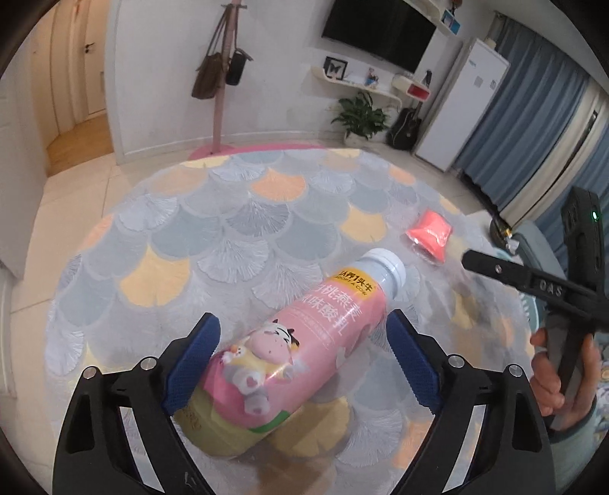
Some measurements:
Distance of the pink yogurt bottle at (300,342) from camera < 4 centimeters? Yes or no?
No
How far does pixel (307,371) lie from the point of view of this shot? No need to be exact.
9 centimeters
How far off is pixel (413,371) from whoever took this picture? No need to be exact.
8 centimeters
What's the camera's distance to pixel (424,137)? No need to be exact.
210 centimeters
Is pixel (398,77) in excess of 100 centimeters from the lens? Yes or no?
Yes
